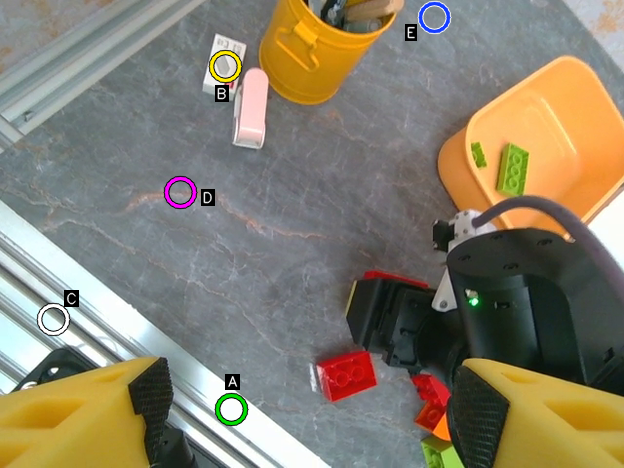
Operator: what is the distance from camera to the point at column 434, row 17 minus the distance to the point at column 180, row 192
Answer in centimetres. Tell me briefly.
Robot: by 13.4 centimeters
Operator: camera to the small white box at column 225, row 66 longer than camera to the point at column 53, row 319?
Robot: yes
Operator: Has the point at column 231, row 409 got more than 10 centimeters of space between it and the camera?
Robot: yes
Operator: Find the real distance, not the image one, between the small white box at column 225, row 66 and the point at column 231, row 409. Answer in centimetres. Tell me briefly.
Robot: roughly 31.1 centimeters
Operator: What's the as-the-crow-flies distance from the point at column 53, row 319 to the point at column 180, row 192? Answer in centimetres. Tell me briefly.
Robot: Around 14.3 centimeters, point to point.
